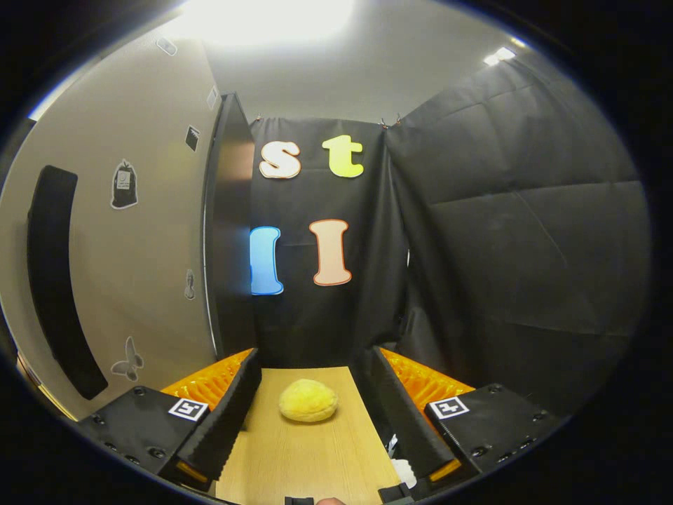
Operator: Between the point at (x=188, y=252) and the point at (x=256, y=198), what's closest to the camera?
Robot: point at (x=188, y=252)
Operator: Which one is closer to the lens, the point at (x=455, y=346) or the point at (x=404, y=242), in this image?
Robot: point at (x=455, y=346)
Operator: The point at (x=455, y=346) to the point at (x=404, y=242), how far in meters? Number only.
Robot: 0.516
